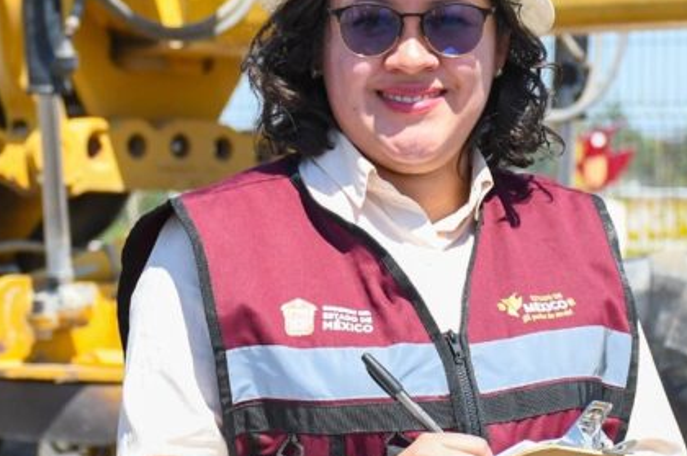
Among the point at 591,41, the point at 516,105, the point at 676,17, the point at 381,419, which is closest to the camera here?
the point at 381,419

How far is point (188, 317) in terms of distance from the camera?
224cm

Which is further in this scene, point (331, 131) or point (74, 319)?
point (74, 319)

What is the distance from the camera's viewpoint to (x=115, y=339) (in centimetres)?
549

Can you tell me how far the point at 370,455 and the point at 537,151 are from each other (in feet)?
1.91

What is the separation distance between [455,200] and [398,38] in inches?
8.5

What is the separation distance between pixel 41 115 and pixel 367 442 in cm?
332

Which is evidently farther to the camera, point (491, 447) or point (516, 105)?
point (516, 105)

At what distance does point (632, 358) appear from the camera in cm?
240

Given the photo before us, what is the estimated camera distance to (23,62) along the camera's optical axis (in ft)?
18.3

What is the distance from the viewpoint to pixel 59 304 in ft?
17.6

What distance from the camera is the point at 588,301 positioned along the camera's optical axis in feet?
7.77

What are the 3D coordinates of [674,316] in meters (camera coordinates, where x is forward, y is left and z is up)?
(4.30, -0.69, -0.18)

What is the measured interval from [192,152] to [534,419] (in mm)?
3720

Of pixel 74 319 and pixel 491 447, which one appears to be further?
pixel 74 319

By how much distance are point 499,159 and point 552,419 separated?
1.34 feet

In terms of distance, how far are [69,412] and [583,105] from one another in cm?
180

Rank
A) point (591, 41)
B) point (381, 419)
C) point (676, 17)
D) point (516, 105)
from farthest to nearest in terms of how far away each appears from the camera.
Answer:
point (591, 41) → point (676, 17) → point (516, 105) → point (381, 419)

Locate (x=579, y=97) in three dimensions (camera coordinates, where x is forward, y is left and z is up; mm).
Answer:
(6249, -711, 394)

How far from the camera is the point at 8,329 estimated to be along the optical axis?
5473mm

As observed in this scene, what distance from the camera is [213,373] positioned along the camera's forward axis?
223 cm

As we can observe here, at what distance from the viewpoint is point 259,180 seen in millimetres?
2353

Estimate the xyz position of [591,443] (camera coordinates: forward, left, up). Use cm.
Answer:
(221, -26, -23)
